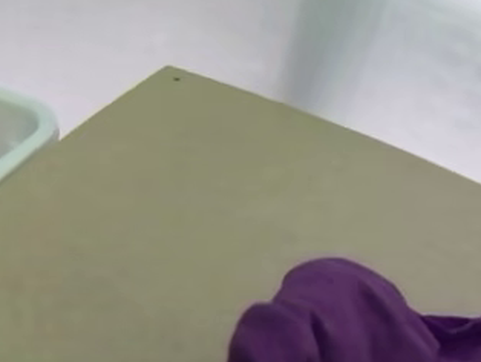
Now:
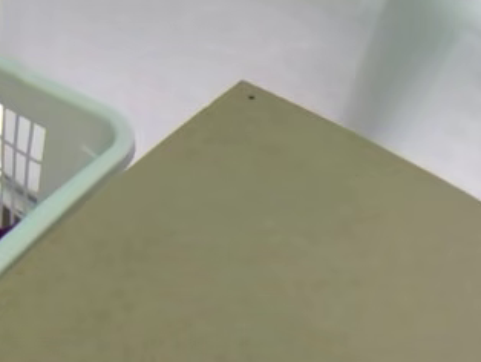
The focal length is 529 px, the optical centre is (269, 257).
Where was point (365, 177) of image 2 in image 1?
[296, 142]
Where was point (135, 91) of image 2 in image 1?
[69, 95]
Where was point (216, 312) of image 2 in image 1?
[137, 274]
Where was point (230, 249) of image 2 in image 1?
[153, 214]
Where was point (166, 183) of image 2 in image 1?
[87, 159]
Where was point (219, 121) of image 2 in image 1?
[144, 102]
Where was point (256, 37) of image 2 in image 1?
[182, 25]
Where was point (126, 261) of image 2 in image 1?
[44, 232]
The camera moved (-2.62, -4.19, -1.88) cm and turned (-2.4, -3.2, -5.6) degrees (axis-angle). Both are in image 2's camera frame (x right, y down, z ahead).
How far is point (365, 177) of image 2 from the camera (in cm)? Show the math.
Match in image 1: (296, 142)
Lens distortion: small
Corrected for the turn = (296, 142) rotated by (2.4, 3.2, 5.6) degrees = (338, 123)
Shift in y = 123 − 177 = -54 px
Pixels from centre = 123 − 257 = -134 px
Depth = (focal length × move down − pixels from centre × move ahead) ÷ shift = (529 × (-4.19) − (-134) × (-1.88)) ÷ (-54) = (-2216.51 − 251.92) ÷ (-54) = -2468.43 ÷ (-54) = 45.7 cm
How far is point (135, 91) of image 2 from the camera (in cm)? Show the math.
Match in image 1: (69, 95)
Lens distortion: too large to triangulate
Depth by eye ≈ 64.8 cm
